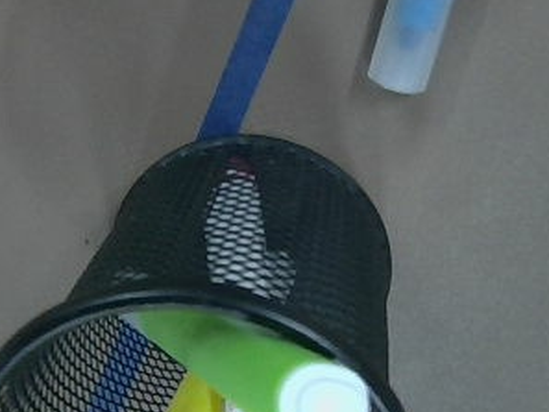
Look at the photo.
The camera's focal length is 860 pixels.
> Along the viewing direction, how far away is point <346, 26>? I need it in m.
0.223 m.
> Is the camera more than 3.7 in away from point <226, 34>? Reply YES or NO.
YES.
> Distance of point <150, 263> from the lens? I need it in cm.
17.0 cm.
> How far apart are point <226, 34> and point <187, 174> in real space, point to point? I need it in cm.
3.8 cm.
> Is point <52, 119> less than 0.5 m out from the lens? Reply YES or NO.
YES.
